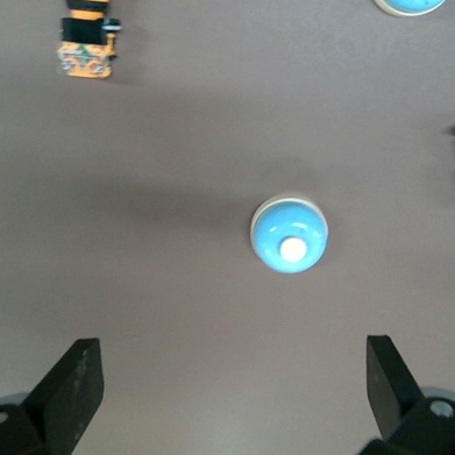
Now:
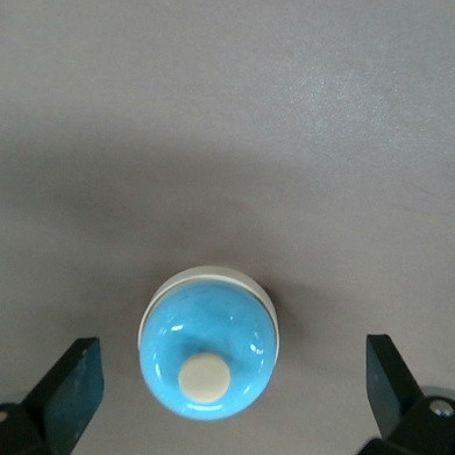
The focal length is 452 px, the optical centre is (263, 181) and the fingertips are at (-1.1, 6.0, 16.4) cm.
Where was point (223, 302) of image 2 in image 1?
[295, 213]
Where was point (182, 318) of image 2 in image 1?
[275, 223]
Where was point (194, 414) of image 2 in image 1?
[289, 270]
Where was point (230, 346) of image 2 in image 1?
[303, 233]
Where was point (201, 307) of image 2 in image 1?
[285, 217]
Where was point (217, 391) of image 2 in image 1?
[299, 257]
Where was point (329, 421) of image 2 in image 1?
[358, 271]
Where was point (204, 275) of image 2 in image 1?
[283, 199]
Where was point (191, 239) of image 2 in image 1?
[273, 180]
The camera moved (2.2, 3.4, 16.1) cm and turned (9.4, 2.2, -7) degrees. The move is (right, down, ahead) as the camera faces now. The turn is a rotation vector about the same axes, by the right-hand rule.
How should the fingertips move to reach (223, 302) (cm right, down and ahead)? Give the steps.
Match in image 1: (295, 213)
Lens distortion: small
Corrected for the turn = (295, 213) rotated by (-9.4, -2.2, 7) degrees = (269, 292)
Disparity in x = 269 - 223 = 46 px
Pixels from centre = 269 - 263 = 6 px
Depth = (focal length * move right - pixels from centre * move ahead) / disparity = (452 * 2.2 - 6 * 16.1) / 46 = (994.4 - 96.6) / 46 = 897.8 / 46 = 19.5 cm
Right of the camera = (x - centre x) * depth / focal length = (223 - 263) * 19.5 / 452 = -1.7 cm
Down from the camera = (y - centre y) * depth / focal length = (302 - 181) * 19.5 / 452 = 5.2 cm
From the fingertips = (right, down, depth) - fingertips = (-1.7, 5.2, 19.5) - (-1.1, 6.0, 16.4) = (-0.6, -0.8, 3.1) cm
Would closing now pinch that exact spot? no
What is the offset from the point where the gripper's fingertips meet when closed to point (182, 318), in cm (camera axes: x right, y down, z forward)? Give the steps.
Match in image 1: (275, 223)
Lens distortion: small
Corrected for the turn = (275, 223) rotated by (-9.4, -2.2, 7) degrees = (248, 300)
Disparity in x = 248 - 182 = 66 px
Pixels from centre = 248 - 263 = -15 px
Depth = (focal length * move right - pixels from centre * move ahead) / disparity = (452 * 2.2 - (-15) * 16.1) / 66 = (994.4 - (-241.5)) / 66 = 1235.9 / 66 = 18.7 cm
Right of the camera = (x - centre x) * depth / focal length = (182 - 263) * 18.7 / 452 = -3.4 cm
Down from the camera = (y - centre y) * depth / focal length = (318 - 181) * 18.7 / 452 = 5.7 cm
From the fingertips = (right, down, depth) - fingertips = (-3.4, 5.7, 18.7) - (-1.1, 6.0, 16.4) = (-2.3, -0.3, 2.3) cm
Would closing now pinch that exact spot? no
